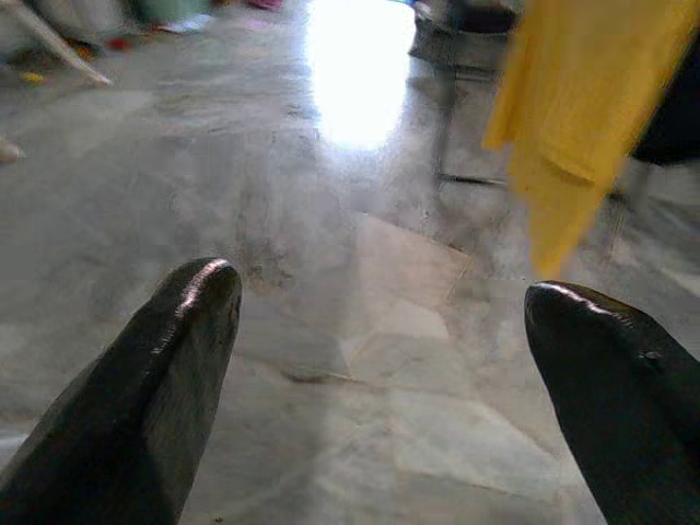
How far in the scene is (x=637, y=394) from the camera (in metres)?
0.07

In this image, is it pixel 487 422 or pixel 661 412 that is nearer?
pixel 661 412

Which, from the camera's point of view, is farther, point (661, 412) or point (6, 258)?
point (6, 258)

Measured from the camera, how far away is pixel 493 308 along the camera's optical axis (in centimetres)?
101.1

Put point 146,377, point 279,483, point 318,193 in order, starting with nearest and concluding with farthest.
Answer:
1. point 146,377
2. point 279,483
3. point 318,193

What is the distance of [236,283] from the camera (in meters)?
0.10

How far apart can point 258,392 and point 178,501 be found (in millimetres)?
834

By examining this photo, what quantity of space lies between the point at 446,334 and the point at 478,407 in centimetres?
16.8

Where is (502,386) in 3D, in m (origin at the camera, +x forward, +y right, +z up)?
(0.887, 0.293, -0.247)

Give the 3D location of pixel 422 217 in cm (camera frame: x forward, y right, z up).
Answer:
(121.9, 18.4, 12.5)

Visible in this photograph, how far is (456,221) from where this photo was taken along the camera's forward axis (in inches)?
47.56

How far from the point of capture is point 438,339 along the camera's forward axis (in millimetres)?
953

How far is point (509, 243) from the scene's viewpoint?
3.795 ft

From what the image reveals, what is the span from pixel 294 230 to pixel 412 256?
0.32m

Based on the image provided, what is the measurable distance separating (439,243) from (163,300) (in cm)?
110.2

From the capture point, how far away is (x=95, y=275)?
1.04 metres

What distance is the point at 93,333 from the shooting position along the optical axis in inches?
36.66

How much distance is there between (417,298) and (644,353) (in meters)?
0.96

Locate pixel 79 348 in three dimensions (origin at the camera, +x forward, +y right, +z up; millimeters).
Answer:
(908, -568, -175)

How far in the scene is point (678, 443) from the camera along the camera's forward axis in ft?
0.20

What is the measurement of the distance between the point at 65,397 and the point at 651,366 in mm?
84

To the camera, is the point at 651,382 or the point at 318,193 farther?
the point at 318,193

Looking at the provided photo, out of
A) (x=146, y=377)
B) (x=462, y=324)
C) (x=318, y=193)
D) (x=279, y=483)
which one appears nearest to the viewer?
(x=146, y=377)
